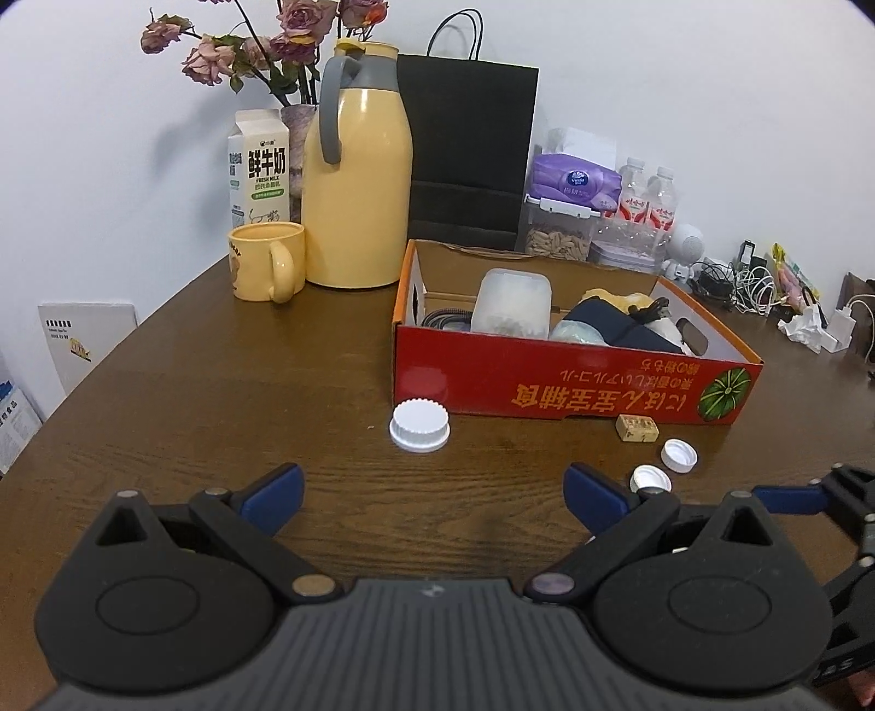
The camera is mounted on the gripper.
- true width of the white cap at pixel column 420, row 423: 39 mm
